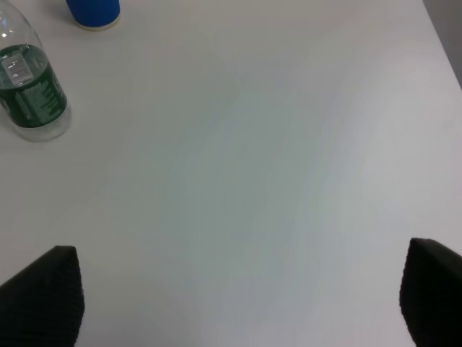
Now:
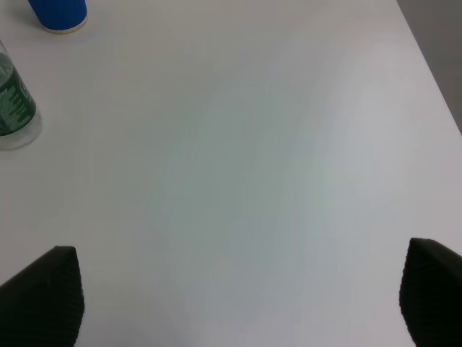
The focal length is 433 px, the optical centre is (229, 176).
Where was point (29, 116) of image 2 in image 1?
[60, 110]
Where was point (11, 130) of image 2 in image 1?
[42, 123]
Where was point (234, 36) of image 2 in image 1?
[263, 39]
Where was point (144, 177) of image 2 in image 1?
[167, 174]
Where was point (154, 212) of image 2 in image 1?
[175, 209]
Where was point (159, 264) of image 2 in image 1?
[177, 261]
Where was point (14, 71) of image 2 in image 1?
[48, 66]
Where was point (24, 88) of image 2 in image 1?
[56, 82]
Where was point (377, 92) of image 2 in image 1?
[404, 100]
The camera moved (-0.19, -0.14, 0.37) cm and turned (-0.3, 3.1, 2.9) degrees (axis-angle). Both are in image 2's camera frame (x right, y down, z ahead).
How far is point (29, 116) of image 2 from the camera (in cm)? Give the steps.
Same point in image 1: (60, 110)
Lens distortion: small
With the camera's turn undone = (60, 110) rotated by (0.3, -3.1, -2.9) degrees = (29, 116)
Shift in x = 29 − 29 = 0 px, too small to triangulate
Estimated depth ≈ 39.9 cm
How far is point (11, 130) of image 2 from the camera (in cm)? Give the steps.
Same point in image 1: (42, 123)
Lens distortion: small
With the camera's turn undone = (42, 123) rotated by (0.3, -3.1, -2.9) degrees = (11, 130)
Shift in x = 11 − 11 = 0 px, too small to triangulate
Estimated depth ≈ 39.1 cm
